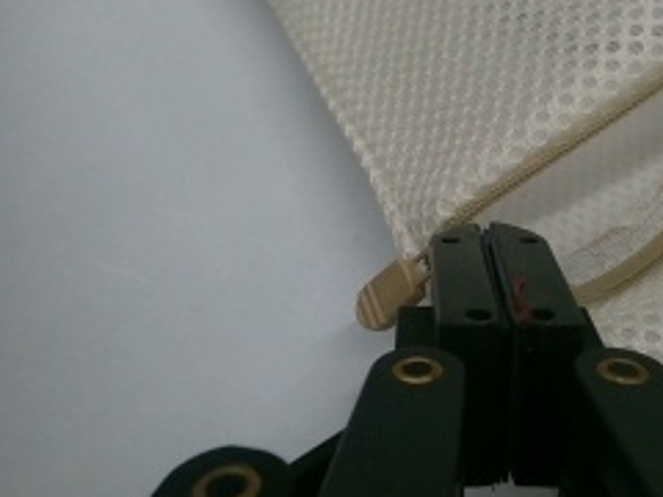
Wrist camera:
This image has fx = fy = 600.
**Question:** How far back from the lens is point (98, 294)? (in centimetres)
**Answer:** The depth is 16.6 centimetres.

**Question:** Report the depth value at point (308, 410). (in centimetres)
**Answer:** 13.4 centimetres or so.

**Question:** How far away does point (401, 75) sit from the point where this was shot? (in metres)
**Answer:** 0.167 metres from the camera.

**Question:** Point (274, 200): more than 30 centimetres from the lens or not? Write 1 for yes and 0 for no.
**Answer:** 0

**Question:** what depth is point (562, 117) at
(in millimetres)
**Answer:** 133 millimetres, roughly.

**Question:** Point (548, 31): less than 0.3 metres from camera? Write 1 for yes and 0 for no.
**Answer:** 1

